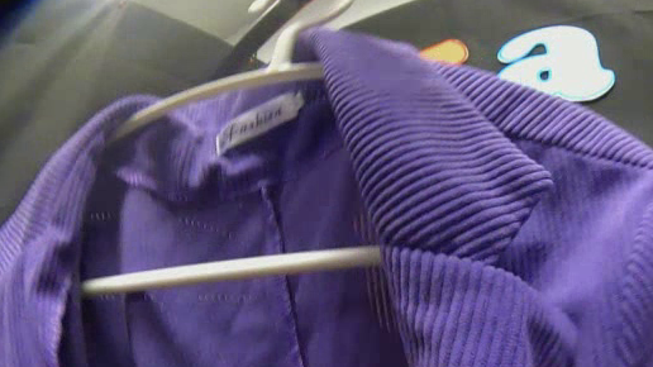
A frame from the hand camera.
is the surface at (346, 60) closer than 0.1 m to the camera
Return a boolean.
false
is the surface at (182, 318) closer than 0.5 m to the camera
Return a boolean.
true
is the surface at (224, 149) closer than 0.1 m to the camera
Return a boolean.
false
